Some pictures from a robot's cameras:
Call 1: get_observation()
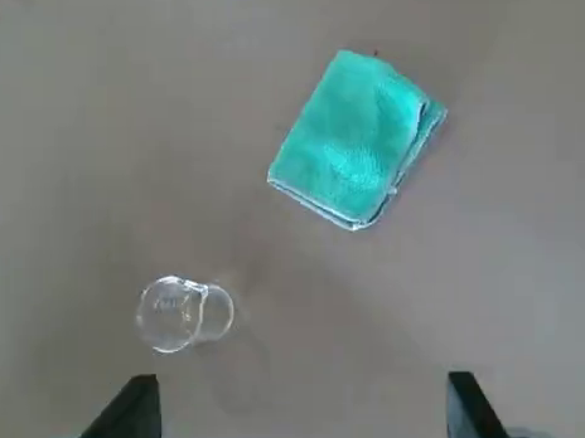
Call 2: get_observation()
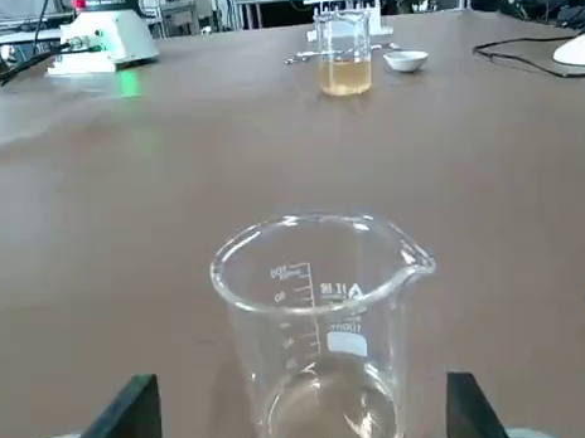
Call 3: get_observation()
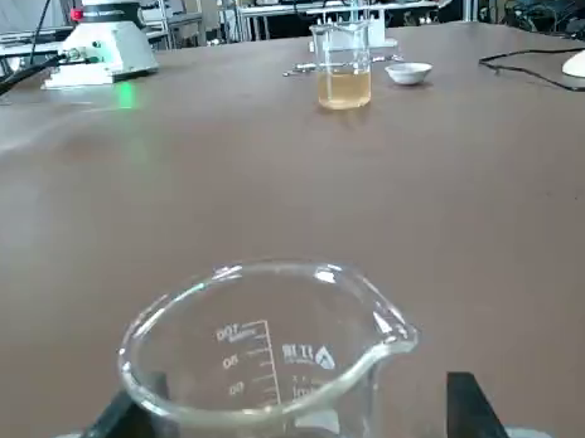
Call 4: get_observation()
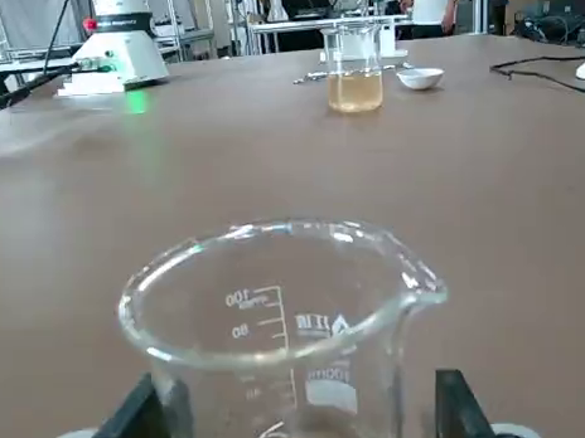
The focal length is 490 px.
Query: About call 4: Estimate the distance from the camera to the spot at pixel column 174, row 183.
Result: Looks like 412 mm.
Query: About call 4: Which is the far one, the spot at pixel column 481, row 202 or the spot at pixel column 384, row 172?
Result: the spot at pixel column 384, row 172
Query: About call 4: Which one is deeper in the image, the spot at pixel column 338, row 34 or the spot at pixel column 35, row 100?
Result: The farther one is the spot at pixel column 35, row 100.
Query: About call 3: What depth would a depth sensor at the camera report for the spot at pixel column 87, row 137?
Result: About 614 mm from the camera.
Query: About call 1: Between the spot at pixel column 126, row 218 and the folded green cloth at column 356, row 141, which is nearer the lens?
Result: The nearer one is the folded green cloth at column 356, row 141.
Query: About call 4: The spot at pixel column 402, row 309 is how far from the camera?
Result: It's 87 mm away.
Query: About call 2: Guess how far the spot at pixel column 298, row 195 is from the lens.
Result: Close to 367 mm.
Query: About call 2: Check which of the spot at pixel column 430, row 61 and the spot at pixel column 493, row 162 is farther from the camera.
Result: That would be the spot at pixel column 430, row 61.
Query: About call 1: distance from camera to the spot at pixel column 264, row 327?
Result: 455 mm from the camera.
